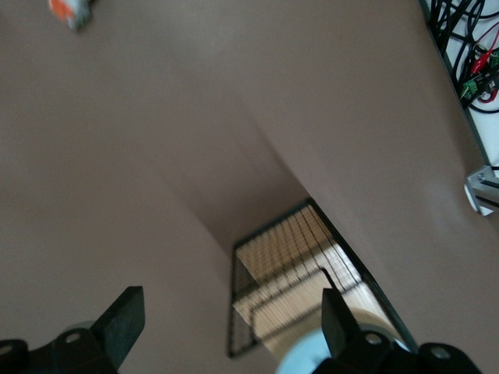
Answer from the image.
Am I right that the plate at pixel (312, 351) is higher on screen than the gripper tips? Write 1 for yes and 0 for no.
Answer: 0.
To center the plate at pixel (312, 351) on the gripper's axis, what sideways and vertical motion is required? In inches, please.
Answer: 3.5 inches to the right / 6.6 inches down.
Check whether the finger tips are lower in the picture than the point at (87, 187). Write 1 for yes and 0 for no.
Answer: 1.
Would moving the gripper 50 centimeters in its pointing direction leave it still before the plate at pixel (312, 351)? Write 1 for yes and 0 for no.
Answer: 0
